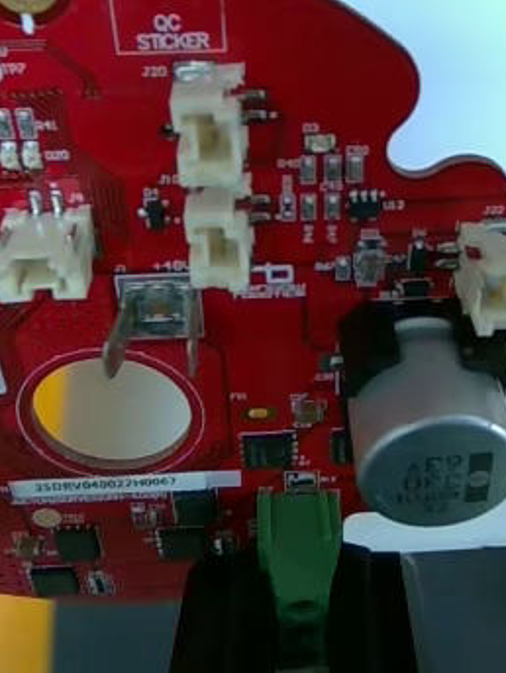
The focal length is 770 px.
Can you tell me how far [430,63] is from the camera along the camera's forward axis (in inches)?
8.91

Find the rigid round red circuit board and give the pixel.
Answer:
(153, 197)

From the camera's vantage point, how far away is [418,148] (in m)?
0.244

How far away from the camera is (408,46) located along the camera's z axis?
222 millimetres

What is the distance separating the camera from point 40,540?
0.381 feet

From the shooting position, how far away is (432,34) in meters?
0.221
